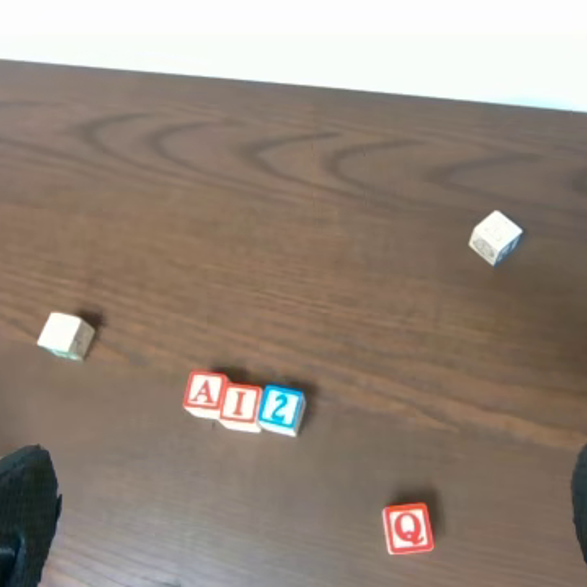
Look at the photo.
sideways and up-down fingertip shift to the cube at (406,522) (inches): right: 3 / down: 9
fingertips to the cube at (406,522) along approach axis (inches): 8
